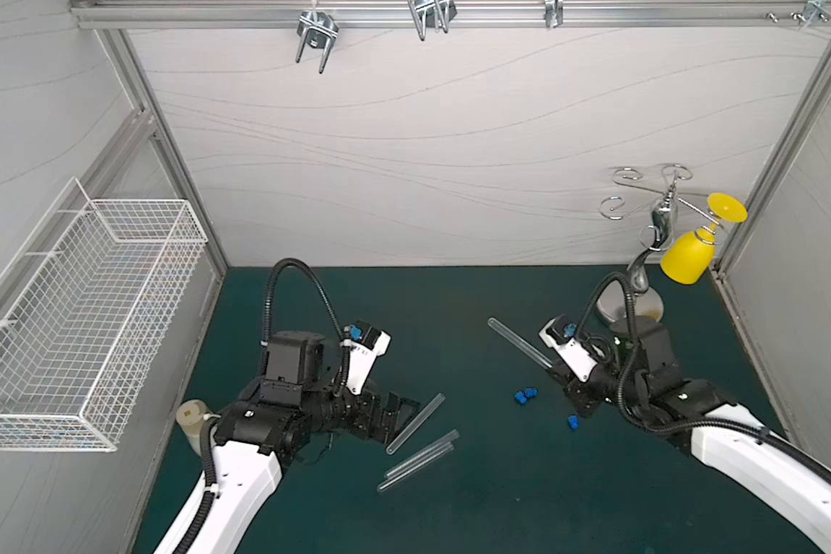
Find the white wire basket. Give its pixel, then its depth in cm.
(79, 318), 72.7 cm
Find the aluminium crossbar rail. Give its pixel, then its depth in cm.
(754, 11), 83.0 cm
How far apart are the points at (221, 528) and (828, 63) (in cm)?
113.2
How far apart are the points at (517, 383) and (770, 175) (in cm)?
70.8
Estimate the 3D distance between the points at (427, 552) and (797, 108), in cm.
103.0
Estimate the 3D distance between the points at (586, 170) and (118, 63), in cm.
84.6
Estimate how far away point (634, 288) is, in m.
1.101
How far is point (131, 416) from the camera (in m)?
0.634
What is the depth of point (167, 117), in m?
0.971
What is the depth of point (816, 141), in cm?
98.2
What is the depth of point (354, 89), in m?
0.922
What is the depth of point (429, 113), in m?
0.952
